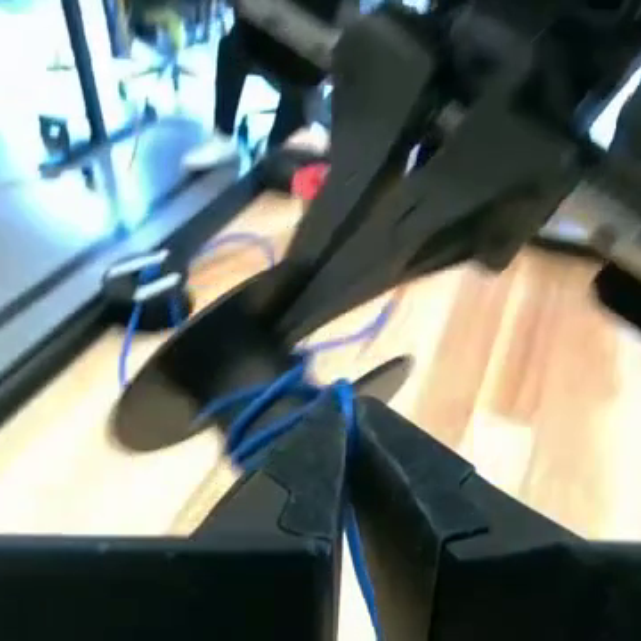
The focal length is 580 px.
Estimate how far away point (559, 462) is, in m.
0.353
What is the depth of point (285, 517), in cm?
6.2
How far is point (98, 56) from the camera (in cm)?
341.6
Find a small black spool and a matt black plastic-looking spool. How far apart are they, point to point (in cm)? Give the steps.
Small black spool: at (145, 278), depth ≈ 45.5 cm
Matt black plastic-looking spool: at (225, 355), depth ≈ 15.3 cm
Difference across the image ≈ 10.2 cm
Depth difference = 45.5 - 15.3 = 30.2 cm
Total distance = √(difference across the image² + depth difference²) = √(10.2² + 30.2²) = 31.9 cm
